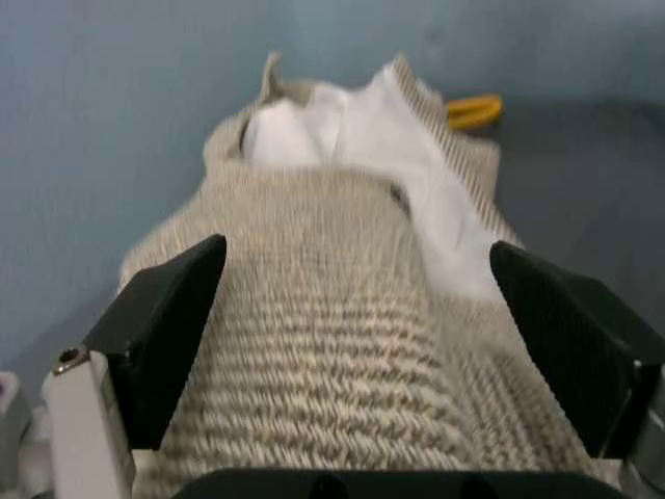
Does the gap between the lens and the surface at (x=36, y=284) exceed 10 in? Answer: yes
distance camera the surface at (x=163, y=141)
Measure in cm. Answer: I'd say 56.2 cm.
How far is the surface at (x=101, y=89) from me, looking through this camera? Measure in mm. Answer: Approximately 488 mm.
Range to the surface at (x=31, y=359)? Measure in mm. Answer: Close to 448 mm.
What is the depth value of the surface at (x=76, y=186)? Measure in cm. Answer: I'd estimate 48.2 cm.
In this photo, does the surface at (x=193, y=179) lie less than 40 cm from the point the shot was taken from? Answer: no
